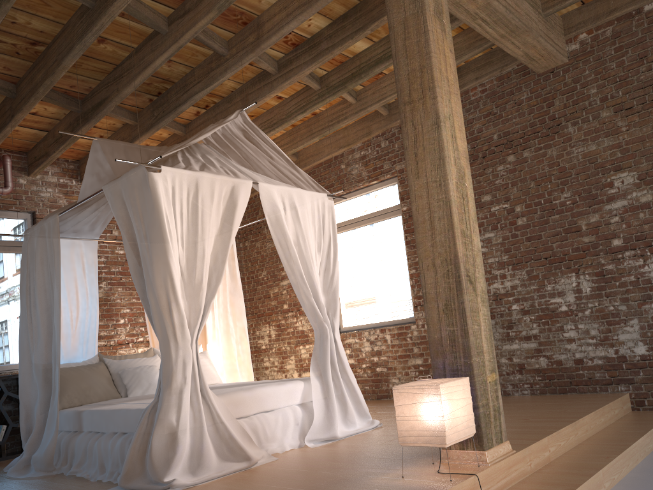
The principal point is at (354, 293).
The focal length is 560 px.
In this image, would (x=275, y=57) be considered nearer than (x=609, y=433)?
No

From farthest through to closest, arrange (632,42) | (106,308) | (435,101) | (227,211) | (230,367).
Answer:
(106,308), (230,367), (632,42), (227,211), (435,101)

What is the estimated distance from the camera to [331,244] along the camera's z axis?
495 centimetres

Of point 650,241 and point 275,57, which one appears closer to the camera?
point 650,241

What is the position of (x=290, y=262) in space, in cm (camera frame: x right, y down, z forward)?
(-53, -25, 460)

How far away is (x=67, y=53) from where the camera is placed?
4.39 meters

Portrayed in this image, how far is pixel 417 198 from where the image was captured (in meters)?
3.41

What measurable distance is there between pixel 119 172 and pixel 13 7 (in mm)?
1387

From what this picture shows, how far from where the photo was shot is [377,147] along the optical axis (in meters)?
6.94

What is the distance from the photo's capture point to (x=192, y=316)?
12.6 ft

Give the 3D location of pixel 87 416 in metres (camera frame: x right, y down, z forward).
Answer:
(-2.10, 0.97, 4.44)

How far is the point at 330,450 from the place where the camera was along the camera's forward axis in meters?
4.11

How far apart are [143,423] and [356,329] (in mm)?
3914

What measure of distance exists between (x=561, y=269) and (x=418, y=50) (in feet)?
9.61

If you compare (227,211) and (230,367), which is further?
(230,367)

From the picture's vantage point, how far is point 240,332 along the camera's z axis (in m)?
6.03

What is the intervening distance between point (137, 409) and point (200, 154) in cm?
209

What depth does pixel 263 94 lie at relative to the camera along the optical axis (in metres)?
5.56

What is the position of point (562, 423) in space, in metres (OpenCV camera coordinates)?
(1.50, 0.93, 4.05)

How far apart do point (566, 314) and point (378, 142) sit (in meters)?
3.09

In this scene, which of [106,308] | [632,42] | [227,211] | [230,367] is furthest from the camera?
[106,308]

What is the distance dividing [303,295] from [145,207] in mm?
1473

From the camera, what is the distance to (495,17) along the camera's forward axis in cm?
436
